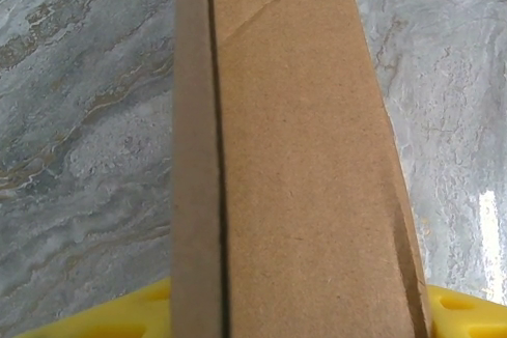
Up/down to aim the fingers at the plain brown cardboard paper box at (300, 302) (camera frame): up
